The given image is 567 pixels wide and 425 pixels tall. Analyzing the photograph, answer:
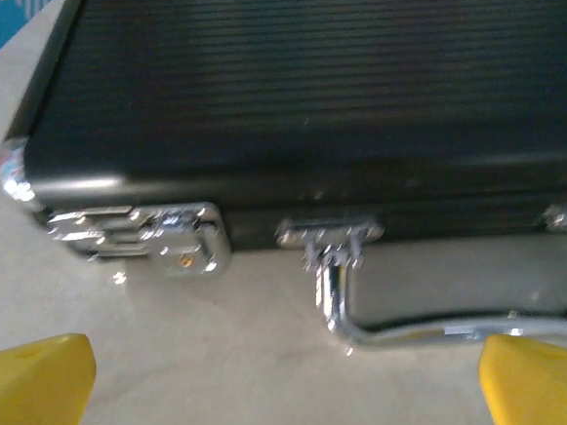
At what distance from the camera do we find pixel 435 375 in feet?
0.438

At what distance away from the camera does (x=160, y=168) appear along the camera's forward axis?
10.7 centimetres

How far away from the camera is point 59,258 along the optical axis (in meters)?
0.163

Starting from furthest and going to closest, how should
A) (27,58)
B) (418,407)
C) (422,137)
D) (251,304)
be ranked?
(27,58) → (251,304) → (418,407) → (422,137)

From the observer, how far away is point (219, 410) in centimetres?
13.1

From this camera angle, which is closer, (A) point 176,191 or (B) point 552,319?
(A) point 176,191

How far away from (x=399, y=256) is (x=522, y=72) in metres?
0.077

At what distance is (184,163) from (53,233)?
0.182 feet

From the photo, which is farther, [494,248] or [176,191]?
[494,248]

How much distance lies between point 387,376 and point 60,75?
0.151 m

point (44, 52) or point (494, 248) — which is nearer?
point (44, 52)

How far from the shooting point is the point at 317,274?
13.0 cm

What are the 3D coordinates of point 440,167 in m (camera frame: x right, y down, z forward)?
(0.044, -0.013, 0.107)

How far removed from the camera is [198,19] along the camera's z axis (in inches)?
5.41

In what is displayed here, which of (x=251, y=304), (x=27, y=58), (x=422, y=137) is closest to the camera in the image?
(x=422, y=137)

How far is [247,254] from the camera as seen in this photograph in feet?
0.525

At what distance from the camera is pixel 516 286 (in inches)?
5.78

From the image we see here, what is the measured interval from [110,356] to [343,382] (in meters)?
0.086

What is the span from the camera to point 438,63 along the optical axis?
0.120 m

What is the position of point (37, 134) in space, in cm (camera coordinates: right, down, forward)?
(-7.3, -2.3, 11.2)

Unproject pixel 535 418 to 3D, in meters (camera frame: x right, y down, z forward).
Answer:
(0.049, 0.040, 0.074)

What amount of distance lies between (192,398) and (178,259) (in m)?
0.049

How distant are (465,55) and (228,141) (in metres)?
0.081
